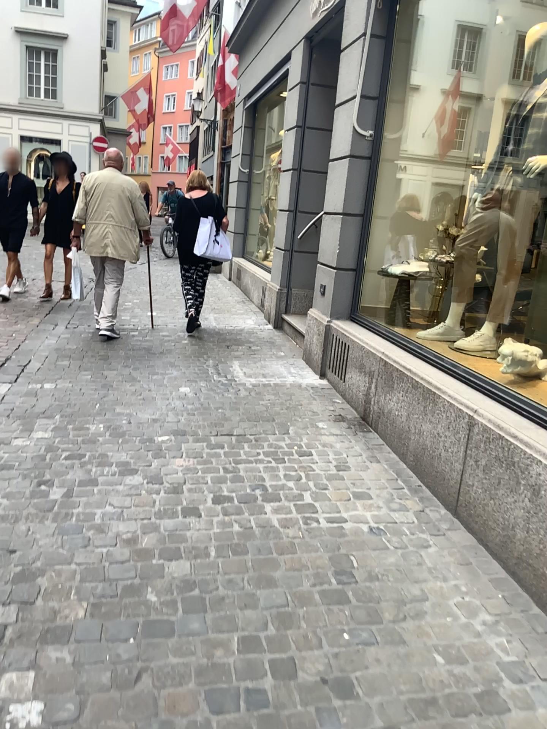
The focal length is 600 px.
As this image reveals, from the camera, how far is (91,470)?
2.94m

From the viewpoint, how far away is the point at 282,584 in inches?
86.4

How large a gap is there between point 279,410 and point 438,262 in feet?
5.98

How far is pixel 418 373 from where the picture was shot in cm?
328

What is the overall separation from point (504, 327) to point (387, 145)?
1.70 metres

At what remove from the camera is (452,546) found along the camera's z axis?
8.26ft

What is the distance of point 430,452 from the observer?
3047mm

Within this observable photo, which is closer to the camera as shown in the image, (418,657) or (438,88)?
(418,657)

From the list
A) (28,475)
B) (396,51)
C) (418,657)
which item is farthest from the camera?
(396,51)

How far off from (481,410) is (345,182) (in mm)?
2434

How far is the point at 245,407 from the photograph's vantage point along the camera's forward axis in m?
4.01

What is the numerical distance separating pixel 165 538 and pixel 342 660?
880mm

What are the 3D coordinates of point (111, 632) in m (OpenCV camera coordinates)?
(-0.50, 0.86, 1.89)

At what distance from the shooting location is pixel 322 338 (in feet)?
15.8

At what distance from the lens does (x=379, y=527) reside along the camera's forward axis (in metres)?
2.62

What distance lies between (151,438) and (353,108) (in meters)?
2.76

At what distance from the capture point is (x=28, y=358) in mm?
4668

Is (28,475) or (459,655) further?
(28,475)

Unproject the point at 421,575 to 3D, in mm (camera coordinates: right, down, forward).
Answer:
(568, 834, 2303)

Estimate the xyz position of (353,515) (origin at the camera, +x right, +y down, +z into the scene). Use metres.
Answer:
(0.36, 0.71, 2.70)

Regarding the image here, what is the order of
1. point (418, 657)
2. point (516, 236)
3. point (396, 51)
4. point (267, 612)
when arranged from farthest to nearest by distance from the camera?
point (396, 51)
point (516, 236)
point (267, 612)
point (418, 657)

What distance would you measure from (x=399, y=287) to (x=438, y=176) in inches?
35.4

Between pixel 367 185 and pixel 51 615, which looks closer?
pixel 51 615
